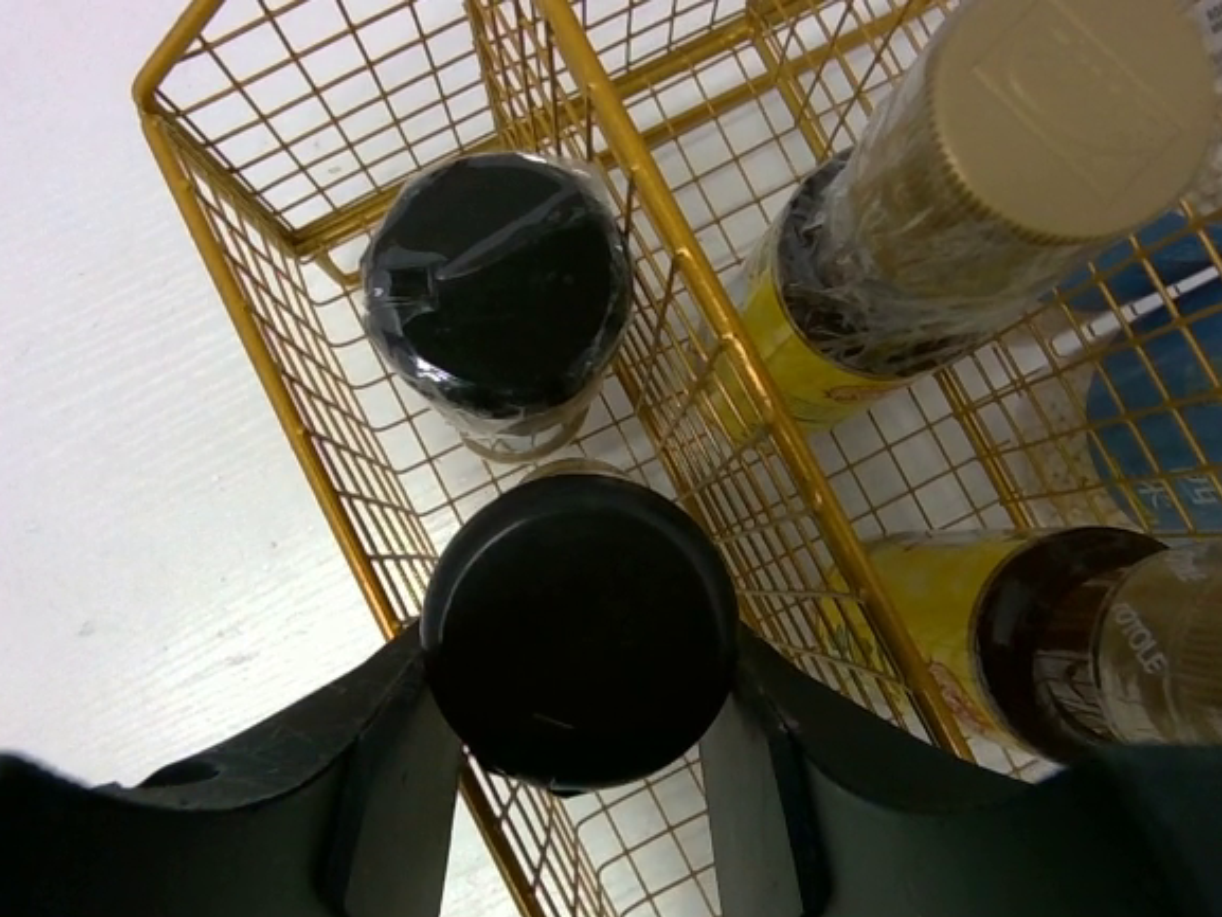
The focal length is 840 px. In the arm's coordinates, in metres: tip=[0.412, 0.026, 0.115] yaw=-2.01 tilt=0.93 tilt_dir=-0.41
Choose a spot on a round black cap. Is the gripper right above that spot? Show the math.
Round black cap: at (579, 613)
Going straight down, the gripper lands at: (579, 621)
Error right in the picture ~ 0.003 m
Error up in the picture ~ 0.004 m
Picture right, in the arm's axes = (cos(yaw), sin(yaw)) = (cos(-2.01), sin(-2.01)) = (-0.425, -0.905)
Picture up, in the arm's axes = (-sin(yaw), cos(yaw)) = (0.905, -0.425)
Move = error right * picture right + error up * picture up = 0.003 * (-0.425, -0.905) + 0.004 * (0.905, -0.425) = (0.002, -0.004) m
Target = tip + move = (0.412, 0.026) + (0.002, -0.004) = (0.414, 0.022) m
Distance to move = sqrt(0.002**2 + (-0.004)**2) = 0.004 m
Lined up (within 0.02 m)? 0.004 < 0.02, so yes
